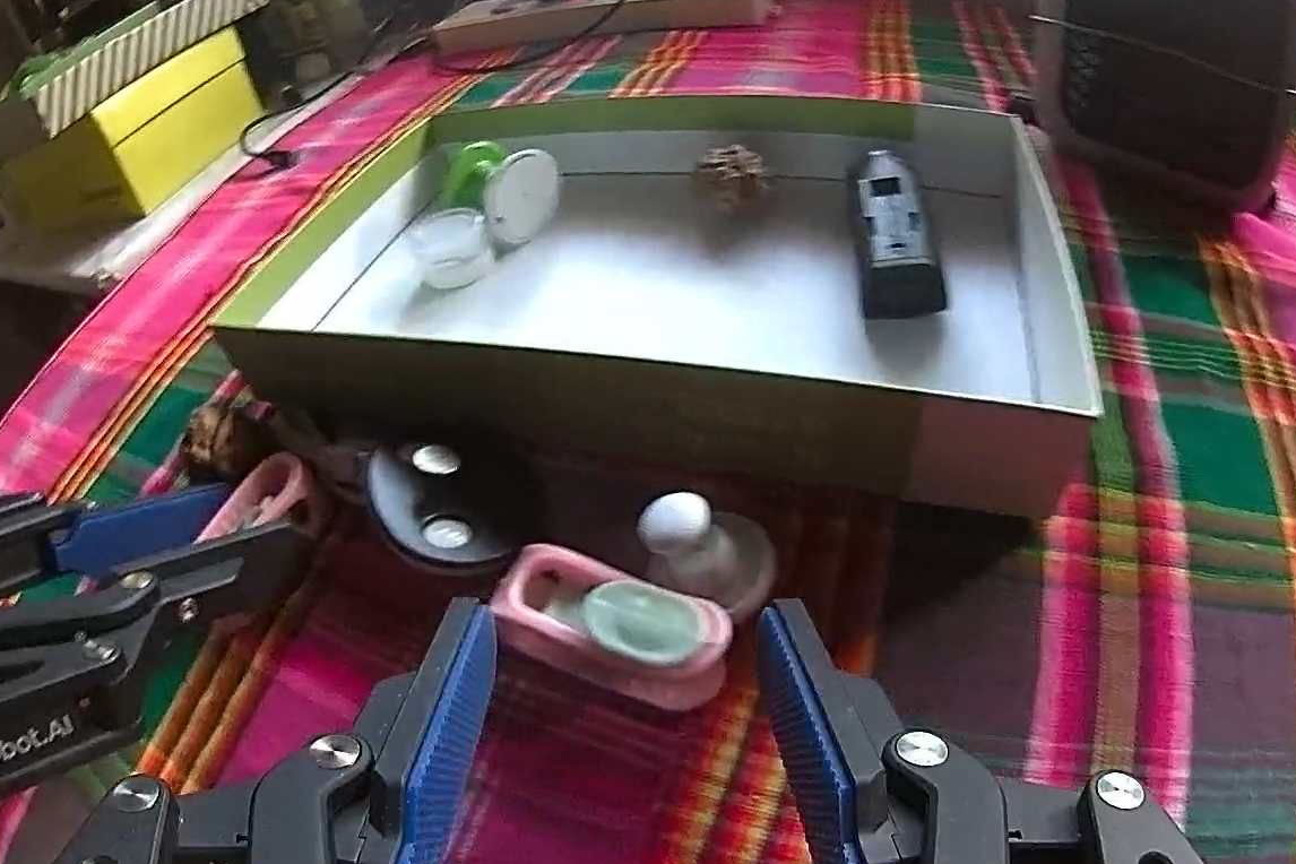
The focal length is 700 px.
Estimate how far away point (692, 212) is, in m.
0.242
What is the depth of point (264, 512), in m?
0.169
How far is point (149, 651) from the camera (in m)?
0.109
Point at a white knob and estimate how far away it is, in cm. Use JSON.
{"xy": [677, 523], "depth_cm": 12.4}
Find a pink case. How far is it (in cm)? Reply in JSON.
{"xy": [683, 685], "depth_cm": 12.8}
